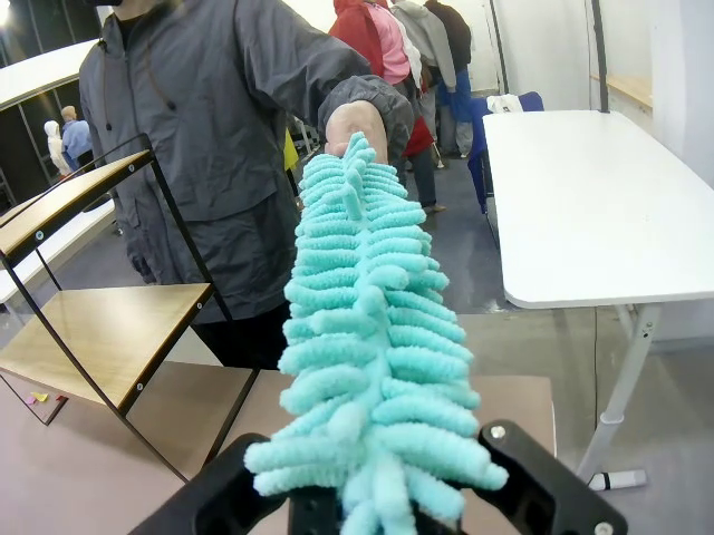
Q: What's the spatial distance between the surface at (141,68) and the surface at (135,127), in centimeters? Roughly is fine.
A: Approx. 10 centimeters.
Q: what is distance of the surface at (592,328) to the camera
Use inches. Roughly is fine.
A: Approx. 59 inches.
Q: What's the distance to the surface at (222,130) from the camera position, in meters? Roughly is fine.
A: Approx. 0.56 meters.
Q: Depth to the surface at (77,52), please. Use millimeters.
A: Approx. 4609 millimeters.
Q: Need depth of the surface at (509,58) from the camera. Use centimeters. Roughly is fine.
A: Approx. 280 centimeters.
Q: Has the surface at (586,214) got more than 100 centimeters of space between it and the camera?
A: No.
